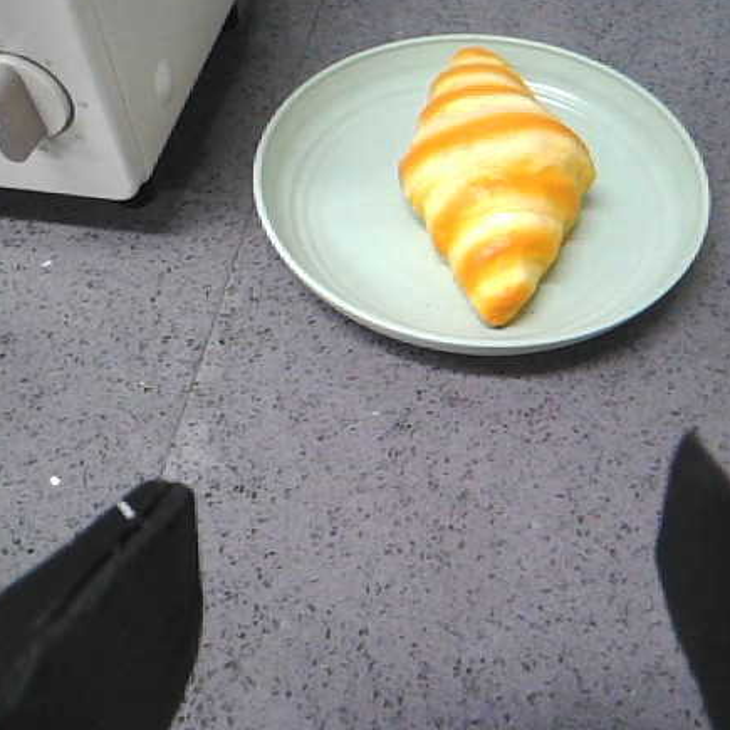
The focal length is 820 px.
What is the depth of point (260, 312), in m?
0.34
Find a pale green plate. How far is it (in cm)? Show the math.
Location: (339, 222)
Opposite edges: (255, 195), (709, 195)
Size in the image = 709 - 255 = 454 px
True size ≈ 18.9 cm
Distance = focal length · true size / size in the image = 820 · 18.9 / 454 = 34.1 cm
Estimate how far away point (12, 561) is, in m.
0.27
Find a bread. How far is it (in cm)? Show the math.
Location: (497, 175)
Opposite edges: (431, 238), (556, 116)
Size in the image = √((556 - 431)² + (238 - 116)²) = 175 px
True size ≈ 7.1 cm
Distance = focal length · true size / size in the image = 820 · 7.1 / 175 = 33.3 cm
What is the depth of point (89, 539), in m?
0.10
